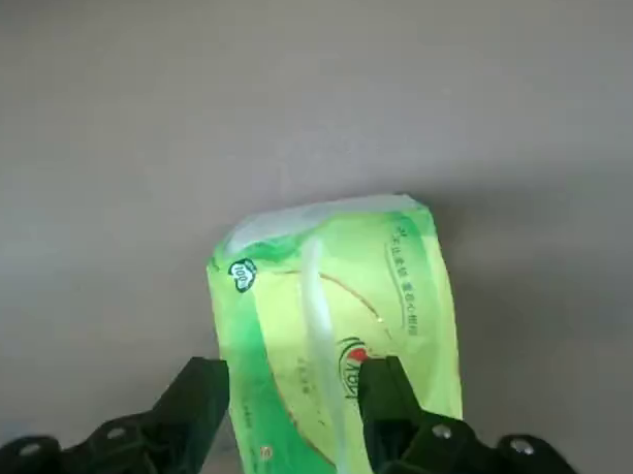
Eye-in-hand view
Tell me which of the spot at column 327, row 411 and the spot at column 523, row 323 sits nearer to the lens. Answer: spot at column 327, row 411
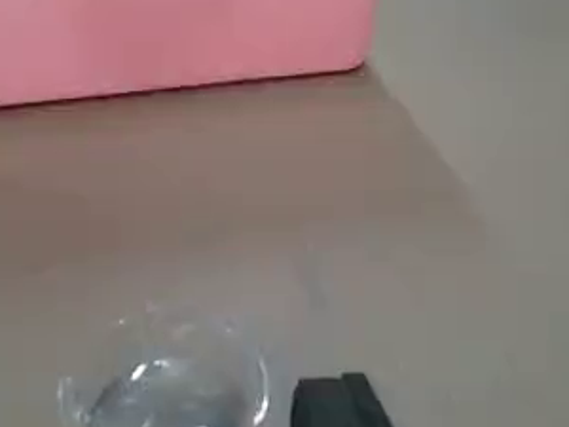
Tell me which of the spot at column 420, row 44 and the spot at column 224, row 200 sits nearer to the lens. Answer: spot at column 224, row 200
